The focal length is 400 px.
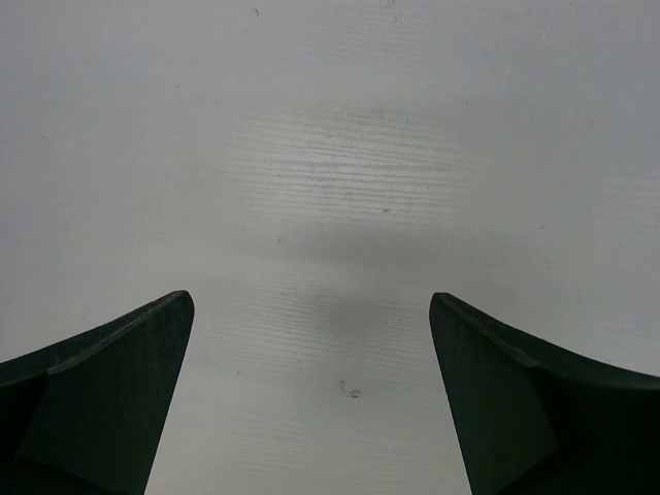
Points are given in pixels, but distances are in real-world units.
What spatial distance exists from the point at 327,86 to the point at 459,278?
0.155 meters

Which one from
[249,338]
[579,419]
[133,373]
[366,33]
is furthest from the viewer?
[249,338]

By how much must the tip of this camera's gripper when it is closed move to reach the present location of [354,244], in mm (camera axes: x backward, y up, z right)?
(-124, 23, 25)

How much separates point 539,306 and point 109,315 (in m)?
0.304

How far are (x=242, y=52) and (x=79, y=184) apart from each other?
0.493 feet

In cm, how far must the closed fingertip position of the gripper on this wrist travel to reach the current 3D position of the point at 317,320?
13.5

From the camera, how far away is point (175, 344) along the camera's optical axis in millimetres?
134

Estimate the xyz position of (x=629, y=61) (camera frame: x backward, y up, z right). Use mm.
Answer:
(-246, 119, 188)

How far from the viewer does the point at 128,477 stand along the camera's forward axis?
10.2 cm

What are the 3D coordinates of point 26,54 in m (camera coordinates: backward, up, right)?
(-0.284, 0.142, -0.213)

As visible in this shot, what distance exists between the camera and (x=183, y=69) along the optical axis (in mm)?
273

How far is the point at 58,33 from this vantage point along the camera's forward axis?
0.280 m

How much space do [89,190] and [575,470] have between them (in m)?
0.318

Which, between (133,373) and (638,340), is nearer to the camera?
(133,373)

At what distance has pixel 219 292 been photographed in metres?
0.287

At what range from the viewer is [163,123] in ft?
0.912

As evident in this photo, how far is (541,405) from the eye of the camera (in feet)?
0.241

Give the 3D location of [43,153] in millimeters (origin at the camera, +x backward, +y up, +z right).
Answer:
(-289, 73, -205)

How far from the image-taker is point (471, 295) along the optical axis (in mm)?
269

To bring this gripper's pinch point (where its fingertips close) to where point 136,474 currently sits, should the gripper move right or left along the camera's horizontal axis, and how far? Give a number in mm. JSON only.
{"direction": "left", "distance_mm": 45}

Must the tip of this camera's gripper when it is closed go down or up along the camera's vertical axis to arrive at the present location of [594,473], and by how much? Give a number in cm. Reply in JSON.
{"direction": "down", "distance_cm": 1.8}

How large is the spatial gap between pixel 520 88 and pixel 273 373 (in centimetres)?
25.2

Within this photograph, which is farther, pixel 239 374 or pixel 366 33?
pixel 239 374

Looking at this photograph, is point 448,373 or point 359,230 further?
point 359,230

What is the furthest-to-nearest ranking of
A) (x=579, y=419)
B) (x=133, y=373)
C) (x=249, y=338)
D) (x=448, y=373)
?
1. (x=249, y=338)
2. (x=448, y=373)
3. (x=133, y=373)
4. (x=579, y=419)

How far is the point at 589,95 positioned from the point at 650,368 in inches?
7.16

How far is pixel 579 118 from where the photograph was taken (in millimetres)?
252
